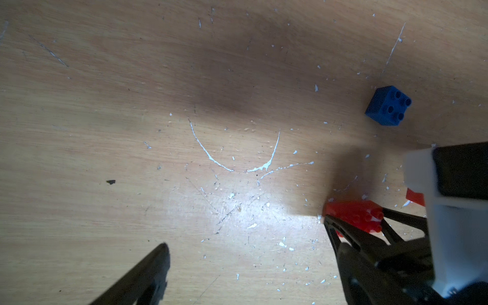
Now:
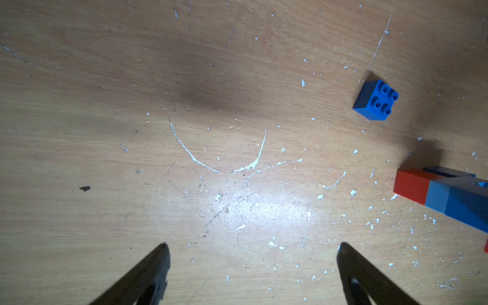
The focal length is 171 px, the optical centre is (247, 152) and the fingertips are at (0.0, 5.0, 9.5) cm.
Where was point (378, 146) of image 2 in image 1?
[391, 151]
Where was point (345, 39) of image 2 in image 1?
[358, 47]
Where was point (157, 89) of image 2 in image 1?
[180, 92]
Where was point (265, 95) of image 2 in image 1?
[279, 99]
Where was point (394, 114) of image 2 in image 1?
[407, 119]
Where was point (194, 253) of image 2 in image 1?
[206, 249]
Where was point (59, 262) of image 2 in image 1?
[84, 250]
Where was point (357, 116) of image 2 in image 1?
[369, 121]
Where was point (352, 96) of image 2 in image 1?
[364, 102]
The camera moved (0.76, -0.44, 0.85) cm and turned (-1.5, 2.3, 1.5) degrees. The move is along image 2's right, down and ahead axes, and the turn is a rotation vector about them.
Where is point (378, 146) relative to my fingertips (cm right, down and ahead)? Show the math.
Match in image 1: (391, 151)
Lens distortion: small
Corrected for the turn = (391, 151) rotated by (1.5, -2.3, -1.5) degrees = (380, 143)
Disparity in y = 143 - 146 = -3 px, too small to triangulate
Estimated depth ≈ 22.7 cm
Right of the camera ≈ 17.5 cm
Down from the camera ≈ -0.9 cm
From the fingertips = (right, down, depth) - fingertips = (17.5, -0.9, 22.7) - (0.0, 5.0, 9.5) = (17.5, -5.9, 13.2) cm
Would the fingertips close on that exact spot? no
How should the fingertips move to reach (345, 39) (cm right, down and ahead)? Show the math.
Match in image 1: (358, 47)
Lens distortion: small
Corrected for the turn = (358, 47) rotated by (1.5, -2.3, -1.5) degrees = (347, 41)
Disparity in x = 347 - 345 = 2 px, too small to triangulate
Estimated depth ≈ 18.7 cm
Right of the camera ≈ 10.7 cm
Down from the camera ≈ -11.6 cm
From the fingertips = (right, down, depth) - fingertips = (10.7, -11.6, 18.7) - (0.0, 5.0, 9.5) = (10.7, -16.6, 9.2) cm
Would the fingertips close on that exact spot? no
